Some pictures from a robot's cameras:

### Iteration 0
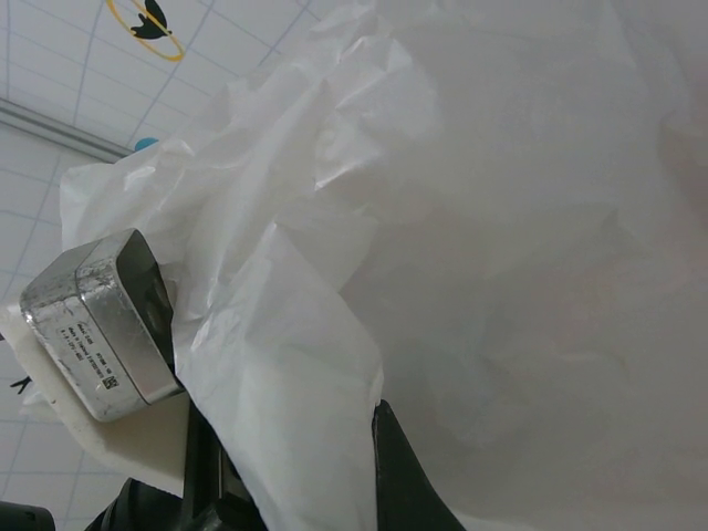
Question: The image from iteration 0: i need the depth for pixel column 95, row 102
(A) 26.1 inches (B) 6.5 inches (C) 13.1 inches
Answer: (A)

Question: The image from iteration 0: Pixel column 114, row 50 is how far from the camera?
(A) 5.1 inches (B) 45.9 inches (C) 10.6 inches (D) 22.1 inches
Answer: (D)


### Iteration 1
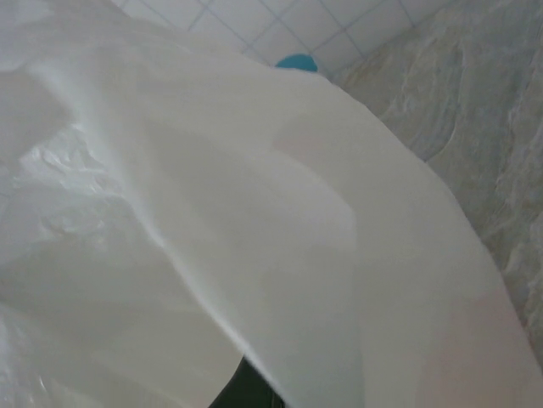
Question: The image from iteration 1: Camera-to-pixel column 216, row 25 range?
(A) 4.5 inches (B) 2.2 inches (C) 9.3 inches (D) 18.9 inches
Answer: (D)

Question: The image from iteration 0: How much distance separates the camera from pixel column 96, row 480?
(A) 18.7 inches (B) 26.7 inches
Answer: (B)


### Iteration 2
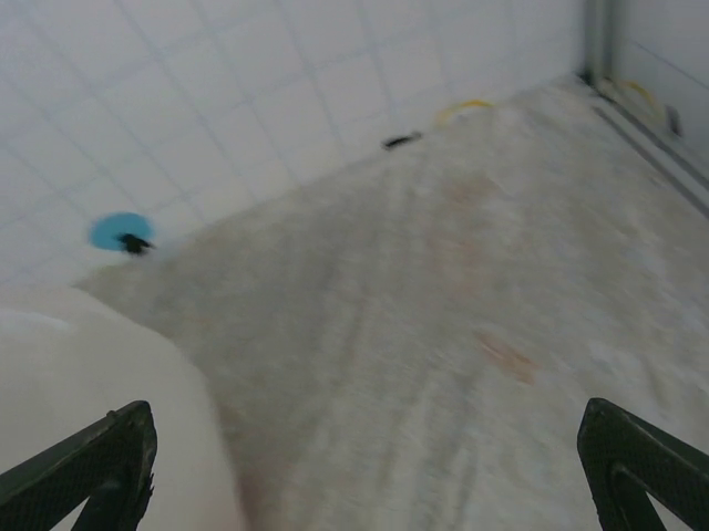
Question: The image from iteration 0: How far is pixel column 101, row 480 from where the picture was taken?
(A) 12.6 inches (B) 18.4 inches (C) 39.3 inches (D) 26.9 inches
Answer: (D)

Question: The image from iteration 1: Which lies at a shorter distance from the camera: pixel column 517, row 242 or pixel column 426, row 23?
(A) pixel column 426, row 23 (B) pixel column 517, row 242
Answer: (B)

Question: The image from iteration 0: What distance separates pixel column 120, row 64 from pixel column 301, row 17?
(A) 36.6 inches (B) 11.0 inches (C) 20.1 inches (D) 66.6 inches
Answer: (B)

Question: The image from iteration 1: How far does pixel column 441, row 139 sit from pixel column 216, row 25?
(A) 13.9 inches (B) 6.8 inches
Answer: (A)

